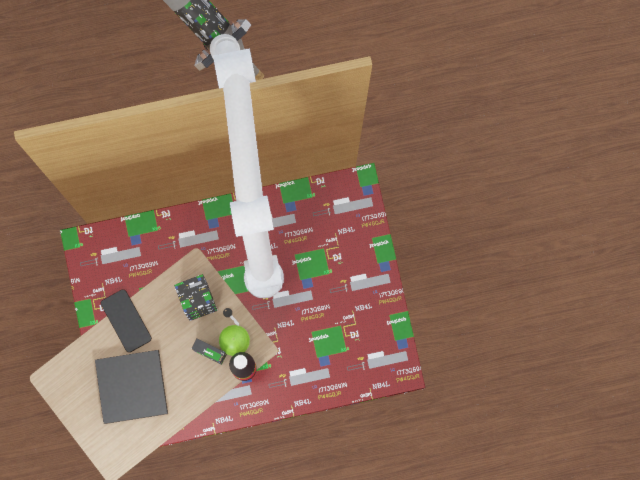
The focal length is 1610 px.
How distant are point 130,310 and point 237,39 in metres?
0.747

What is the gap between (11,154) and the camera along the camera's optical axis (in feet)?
15.952

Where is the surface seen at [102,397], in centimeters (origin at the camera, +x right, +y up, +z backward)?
(-51.9, -37.6, -385.5)

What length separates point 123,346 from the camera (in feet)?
12.779

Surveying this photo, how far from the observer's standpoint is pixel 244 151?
3375 mm

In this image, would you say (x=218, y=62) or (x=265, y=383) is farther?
(x=265, y=383)

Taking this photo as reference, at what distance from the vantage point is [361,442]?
4747 millimetres

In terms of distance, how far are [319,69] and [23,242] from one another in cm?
156.3

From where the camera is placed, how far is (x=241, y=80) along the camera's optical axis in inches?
134.63

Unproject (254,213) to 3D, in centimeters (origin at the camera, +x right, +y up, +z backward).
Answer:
(-13.5, 5.5, -333.2)

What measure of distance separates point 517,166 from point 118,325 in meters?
1.516

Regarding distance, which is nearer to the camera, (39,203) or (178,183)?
(178,183)

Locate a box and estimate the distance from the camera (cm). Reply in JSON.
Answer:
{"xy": [195, 297], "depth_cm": 374.0}

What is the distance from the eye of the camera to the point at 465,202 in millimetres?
4854

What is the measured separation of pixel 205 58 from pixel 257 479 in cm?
158.8

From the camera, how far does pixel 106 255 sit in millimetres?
3935

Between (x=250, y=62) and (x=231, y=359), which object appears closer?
(x=250, y=62)

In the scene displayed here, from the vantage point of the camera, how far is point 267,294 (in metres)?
3.889
